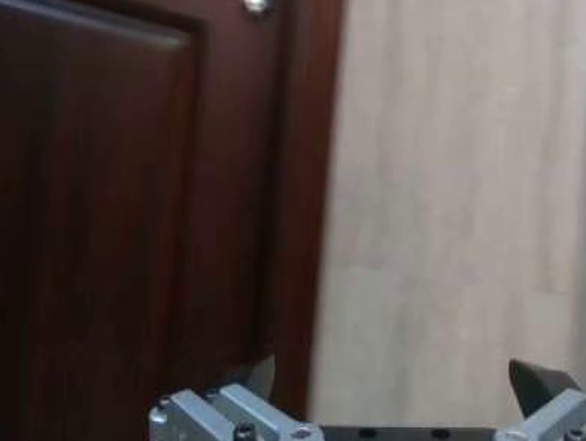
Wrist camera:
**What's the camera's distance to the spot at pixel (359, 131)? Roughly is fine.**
0.73 meters

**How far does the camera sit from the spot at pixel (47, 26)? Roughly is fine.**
0.74 meters

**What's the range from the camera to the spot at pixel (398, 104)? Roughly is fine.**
0.75 meters

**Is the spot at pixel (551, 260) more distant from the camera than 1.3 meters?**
no

